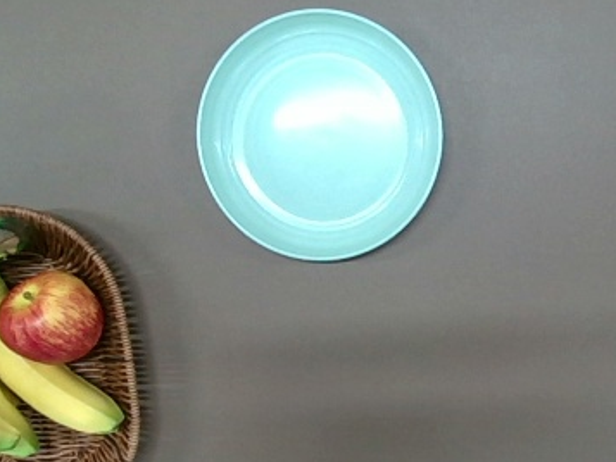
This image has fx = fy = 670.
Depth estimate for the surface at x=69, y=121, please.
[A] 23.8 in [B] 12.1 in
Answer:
[A] 23.8 in
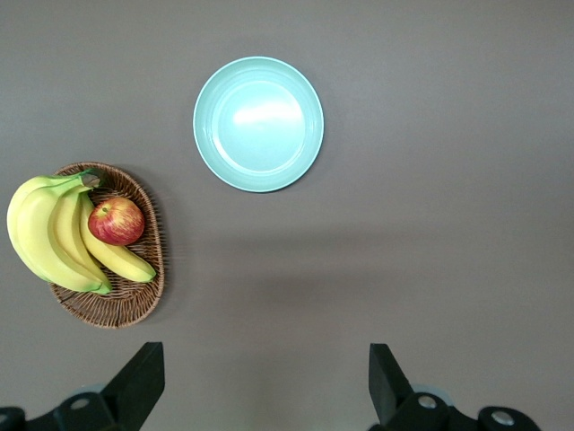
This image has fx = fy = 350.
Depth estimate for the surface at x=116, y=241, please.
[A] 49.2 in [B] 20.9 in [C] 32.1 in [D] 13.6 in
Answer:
[B] 20.9 in
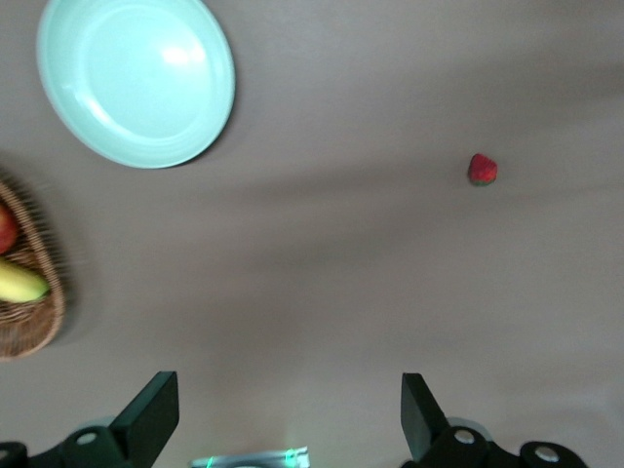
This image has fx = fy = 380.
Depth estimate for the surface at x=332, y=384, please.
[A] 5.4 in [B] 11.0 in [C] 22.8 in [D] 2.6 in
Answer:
[C] 22.8 in
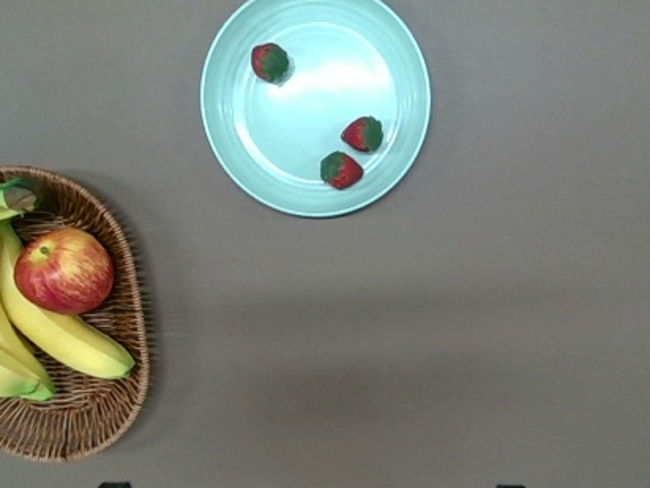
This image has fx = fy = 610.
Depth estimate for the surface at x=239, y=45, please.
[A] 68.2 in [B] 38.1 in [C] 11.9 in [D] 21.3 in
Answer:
[D] 21.3 in
